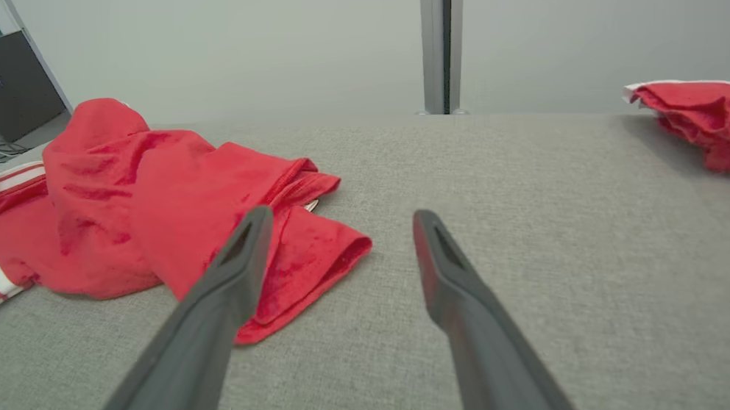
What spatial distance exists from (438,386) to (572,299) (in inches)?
3.13

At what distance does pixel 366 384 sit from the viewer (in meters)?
0.159

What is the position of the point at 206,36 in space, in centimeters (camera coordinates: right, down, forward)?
(-32.0, -34.1, 69.4)

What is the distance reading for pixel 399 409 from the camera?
5.91 inches

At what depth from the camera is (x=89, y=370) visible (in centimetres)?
18.1

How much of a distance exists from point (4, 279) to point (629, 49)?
763 millimetres

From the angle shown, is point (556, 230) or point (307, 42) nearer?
point (556, 230)

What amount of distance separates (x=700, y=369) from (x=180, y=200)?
11.16 inches

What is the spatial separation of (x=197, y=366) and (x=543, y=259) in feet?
0.612

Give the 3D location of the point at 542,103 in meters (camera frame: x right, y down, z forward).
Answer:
(0.299, -0.172, 0.614)

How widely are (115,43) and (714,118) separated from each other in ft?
3.275

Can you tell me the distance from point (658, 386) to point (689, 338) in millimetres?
31

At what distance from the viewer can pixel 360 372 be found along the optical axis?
163mm

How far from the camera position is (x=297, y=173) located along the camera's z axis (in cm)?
26.0

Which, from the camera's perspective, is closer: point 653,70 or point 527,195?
point 527,195

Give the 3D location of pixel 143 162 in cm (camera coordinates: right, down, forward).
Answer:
(-17.7, -3.5, 27.5)

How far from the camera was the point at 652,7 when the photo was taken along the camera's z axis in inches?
19.44

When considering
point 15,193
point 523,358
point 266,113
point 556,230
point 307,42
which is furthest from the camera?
point 266,113

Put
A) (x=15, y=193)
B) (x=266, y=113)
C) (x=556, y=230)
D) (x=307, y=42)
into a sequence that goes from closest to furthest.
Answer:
(x=556, y=230), (x=15, y=193), (x=307, y=42), (x=266, y=113)

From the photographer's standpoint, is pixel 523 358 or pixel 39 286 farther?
pixel 39 286

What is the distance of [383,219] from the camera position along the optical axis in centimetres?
24.0

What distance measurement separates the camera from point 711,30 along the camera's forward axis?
49.1cm

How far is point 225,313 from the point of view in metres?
0.074
